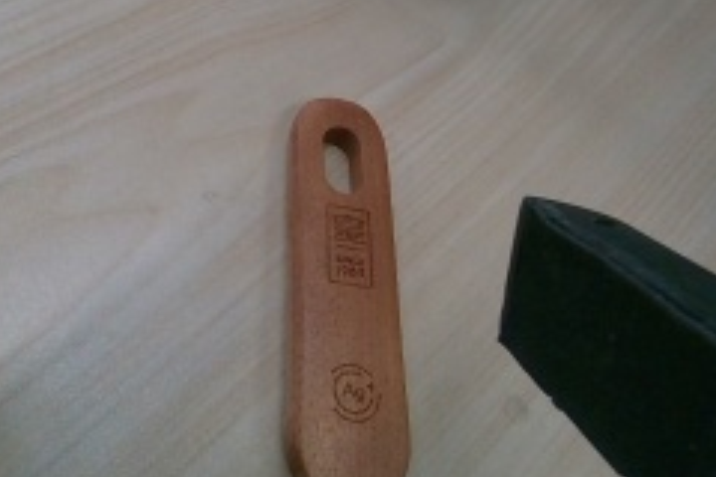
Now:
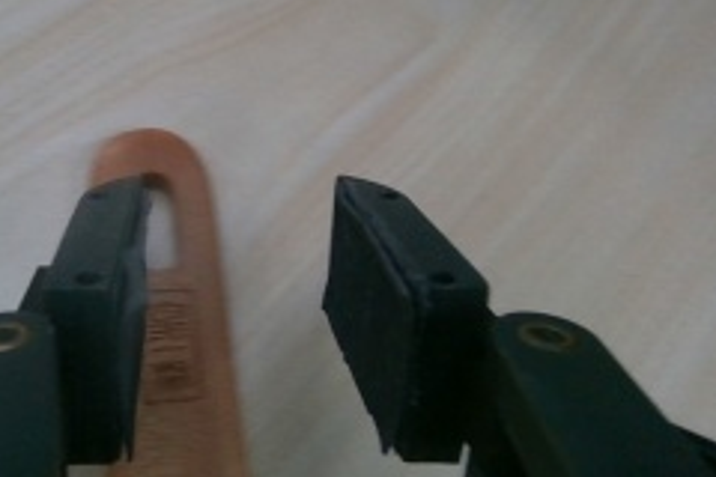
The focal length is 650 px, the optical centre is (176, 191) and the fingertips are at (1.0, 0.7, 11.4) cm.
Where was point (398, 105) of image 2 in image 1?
[417, 87]
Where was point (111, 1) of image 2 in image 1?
out of view
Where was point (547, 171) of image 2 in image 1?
[538, 146]
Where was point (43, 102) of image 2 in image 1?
[135, 61]
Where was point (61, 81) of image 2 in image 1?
[148, 48]
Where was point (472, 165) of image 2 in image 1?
[478, 135]
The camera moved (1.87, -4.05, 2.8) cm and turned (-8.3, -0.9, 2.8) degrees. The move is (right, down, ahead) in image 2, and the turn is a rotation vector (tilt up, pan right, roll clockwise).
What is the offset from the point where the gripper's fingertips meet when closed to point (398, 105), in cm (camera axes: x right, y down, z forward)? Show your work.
Match in image 1: (417, 87)
Lens distortion: small
Corrected for the turn = (417, 87) rotated by (8.3, 0.9, -2.8) degrees = (430, -26)
Disparity in y = -26 - 105 = -131 px
Pixels from centre = -26 - 191 = -217 px
Depth = (focal length × move down - pixels from centre × move ahead) / disparity = (650 × (-4.05) - (-217) × 2.8) / (-131) = (-2632.5 - (-607.6)) / (-131) = -2024.9 / (-131) = 15.5 cm
Right of the camera = (x - centre x) × depth / focal length = (398 - 176) × 15.5 / 650 = 5.3 cm
Down from the camera = (y - centre y) × depth / focal length = (105 - 191) × 15.5 / 650 = -2.1 cm
Offset = (right, down, depth) - fingertips = (5.3, -2.1, 15.5) - (1.0, 0.7, 11.4) = (4.3, -2.8, 4.1) cm
Between the fingers? no
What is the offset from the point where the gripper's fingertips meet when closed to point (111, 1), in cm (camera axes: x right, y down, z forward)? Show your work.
Match in image 1: out of view, so can't triangulate
Depth by eye ≈ 15.5 cm
Right of the camera = (x - centre x) × depth / focal length = (111 - 176) × 15.5 / 650 = -1.6 cm
Down from the camera = (y - centre y) × depth / focal length = (1 - 191) × 15.5 / 650 = -4.5 cm
Offset = (right, down, depth) - fingertips = (-1.6, -4.5, 15.5) - (1.0, 0.7, 11.4) = (-2.6, -5.2, 4.1) cm
Between the fingers? no
